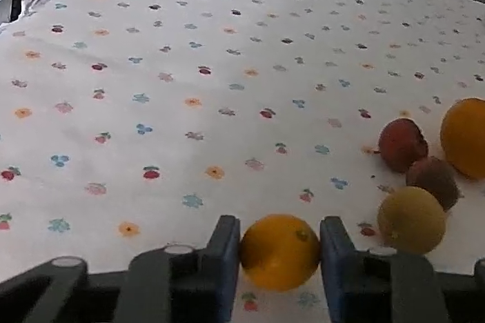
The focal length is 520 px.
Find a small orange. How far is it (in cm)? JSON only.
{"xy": [280, 252], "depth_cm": 13.6}
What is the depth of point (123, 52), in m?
0.268
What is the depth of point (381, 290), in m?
0.100
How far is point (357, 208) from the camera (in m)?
0.213
